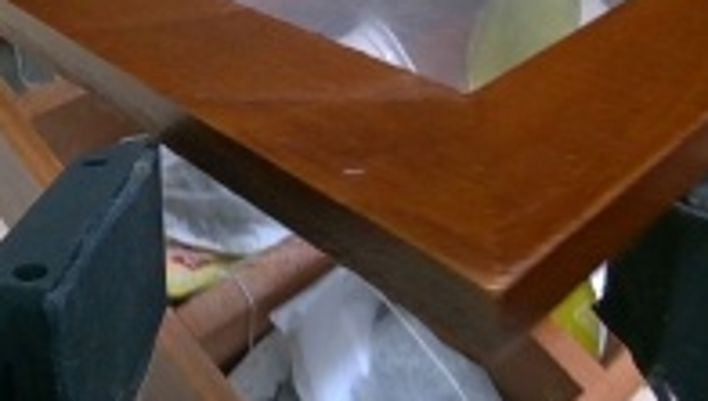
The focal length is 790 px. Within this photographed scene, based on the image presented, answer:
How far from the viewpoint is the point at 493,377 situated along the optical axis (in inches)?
6.93

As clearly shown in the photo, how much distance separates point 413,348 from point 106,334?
0.108 meters

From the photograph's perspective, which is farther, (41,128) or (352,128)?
(41,128)

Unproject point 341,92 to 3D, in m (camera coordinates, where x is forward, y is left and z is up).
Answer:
(0.089, 0.002, 0.012)

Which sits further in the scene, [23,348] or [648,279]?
[648,279]

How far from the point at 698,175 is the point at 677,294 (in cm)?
1.3

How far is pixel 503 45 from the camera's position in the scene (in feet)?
0.336

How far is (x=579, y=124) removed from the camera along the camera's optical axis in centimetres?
8.0

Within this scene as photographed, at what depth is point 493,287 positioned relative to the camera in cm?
6.3

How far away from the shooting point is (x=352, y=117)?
0.278ft

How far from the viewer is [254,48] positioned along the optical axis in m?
0.100

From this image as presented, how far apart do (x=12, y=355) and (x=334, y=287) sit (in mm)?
105

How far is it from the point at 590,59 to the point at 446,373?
0.098 meters

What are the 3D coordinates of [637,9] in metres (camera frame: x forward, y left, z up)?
(0.101, -0.036, 0.025)

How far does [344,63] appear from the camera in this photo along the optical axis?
0.311 feet

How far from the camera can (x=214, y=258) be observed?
165 mm

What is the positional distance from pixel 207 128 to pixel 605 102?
0.043 metres

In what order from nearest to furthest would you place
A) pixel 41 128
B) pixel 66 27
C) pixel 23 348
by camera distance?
pixel 23 348 < pixel 66 27 < pixel 41 128

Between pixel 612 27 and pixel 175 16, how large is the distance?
0.062 m

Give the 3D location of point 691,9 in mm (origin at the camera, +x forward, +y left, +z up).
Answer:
(100, -43, 24)

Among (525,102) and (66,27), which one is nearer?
(525,102)

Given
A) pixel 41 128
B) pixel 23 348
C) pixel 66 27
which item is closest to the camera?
pixel 23 348

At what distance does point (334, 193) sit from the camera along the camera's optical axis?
7.4 cm
